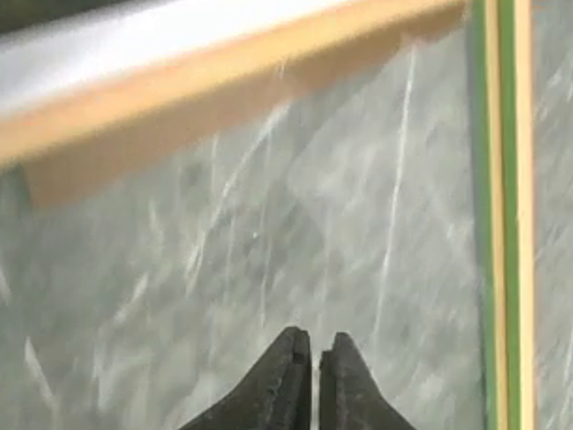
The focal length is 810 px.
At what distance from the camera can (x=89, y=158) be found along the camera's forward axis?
247 millimetres

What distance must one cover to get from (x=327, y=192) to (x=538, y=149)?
17.4cm

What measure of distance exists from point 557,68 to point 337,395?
0.382m

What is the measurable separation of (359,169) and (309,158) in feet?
0.102

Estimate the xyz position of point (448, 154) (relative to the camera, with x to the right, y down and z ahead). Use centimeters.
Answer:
(7.7, -2.8, 38.3)

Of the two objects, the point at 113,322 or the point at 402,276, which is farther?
the point at 402,276

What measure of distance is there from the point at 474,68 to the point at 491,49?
15 millimetres

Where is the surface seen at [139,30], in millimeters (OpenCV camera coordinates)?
(-39, -50, 226)

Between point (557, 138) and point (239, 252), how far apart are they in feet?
0.798

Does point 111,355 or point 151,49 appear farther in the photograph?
point 111,355

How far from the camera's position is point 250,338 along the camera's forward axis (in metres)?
0.311

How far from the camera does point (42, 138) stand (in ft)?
0.689

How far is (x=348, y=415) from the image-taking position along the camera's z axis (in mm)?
98

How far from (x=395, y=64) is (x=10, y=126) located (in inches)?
7.20

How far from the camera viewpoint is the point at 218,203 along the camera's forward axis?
0.287 m

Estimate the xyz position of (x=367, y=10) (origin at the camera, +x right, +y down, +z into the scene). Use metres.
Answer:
(0.029, -0.072, 0.287)

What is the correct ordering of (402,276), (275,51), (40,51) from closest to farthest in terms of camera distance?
(40,51) < (275,51) < (402,276)

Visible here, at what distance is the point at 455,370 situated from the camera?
1.399 ft

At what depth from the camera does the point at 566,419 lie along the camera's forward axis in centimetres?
55.5

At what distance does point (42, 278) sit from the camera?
9.64 inches

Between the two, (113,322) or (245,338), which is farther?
(245,338)

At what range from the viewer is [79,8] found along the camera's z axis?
21.4 cm

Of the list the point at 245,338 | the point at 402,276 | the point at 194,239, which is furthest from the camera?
the point at 402,276
